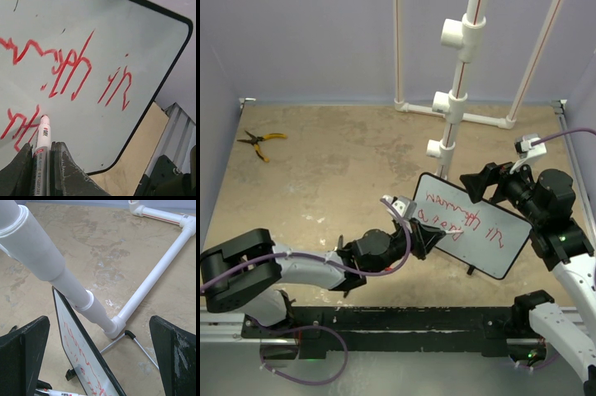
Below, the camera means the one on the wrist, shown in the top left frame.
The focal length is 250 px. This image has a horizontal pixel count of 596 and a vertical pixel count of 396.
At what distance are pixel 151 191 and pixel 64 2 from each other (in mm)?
323

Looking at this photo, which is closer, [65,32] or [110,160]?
[65,32]

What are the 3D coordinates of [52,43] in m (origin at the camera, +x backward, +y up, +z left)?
(-0.180, 0.040, 0.033)

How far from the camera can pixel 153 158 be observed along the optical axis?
18.42 inches

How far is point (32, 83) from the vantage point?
0.188 meters

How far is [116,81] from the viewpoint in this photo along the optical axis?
0.813 ft

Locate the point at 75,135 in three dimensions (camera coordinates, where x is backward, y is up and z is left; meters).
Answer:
(-0.256, -0.038, 0.024)

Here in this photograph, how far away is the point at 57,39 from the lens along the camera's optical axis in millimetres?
180

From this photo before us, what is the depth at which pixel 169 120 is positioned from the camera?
0.586 metres

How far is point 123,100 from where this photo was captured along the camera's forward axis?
0.273m

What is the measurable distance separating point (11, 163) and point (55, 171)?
19 mm

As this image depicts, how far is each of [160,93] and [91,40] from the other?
0.473 meters

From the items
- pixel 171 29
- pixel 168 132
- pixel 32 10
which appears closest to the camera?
pixel 32 10

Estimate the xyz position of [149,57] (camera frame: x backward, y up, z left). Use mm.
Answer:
(-258, 39, -49)

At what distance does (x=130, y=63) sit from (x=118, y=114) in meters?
0.063

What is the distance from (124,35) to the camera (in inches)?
8.69

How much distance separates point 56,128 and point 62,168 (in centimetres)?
13.8

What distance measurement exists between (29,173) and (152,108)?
19.47 inches

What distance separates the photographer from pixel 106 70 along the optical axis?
0.230 meters

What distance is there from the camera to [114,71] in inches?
9.38

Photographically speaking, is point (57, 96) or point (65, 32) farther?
point (57, 96)

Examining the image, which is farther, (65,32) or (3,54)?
(65,32)

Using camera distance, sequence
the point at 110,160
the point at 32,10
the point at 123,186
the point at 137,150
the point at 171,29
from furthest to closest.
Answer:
the point at 137,150 → the point at 123,186 → the point at 110,160 → the point at 171,29 → the point at 32,10
